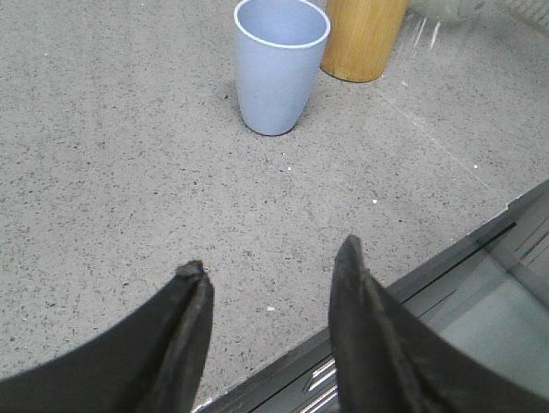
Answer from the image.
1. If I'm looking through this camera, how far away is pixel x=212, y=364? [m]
0.294
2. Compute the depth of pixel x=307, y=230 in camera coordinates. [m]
0.367
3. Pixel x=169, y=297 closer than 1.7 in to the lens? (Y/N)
N
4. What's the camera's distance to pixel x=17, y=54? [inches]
18.1
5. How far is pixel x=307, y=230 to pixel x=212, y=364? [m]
0.128
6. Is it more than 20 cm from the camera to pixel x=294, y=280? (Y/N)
Y
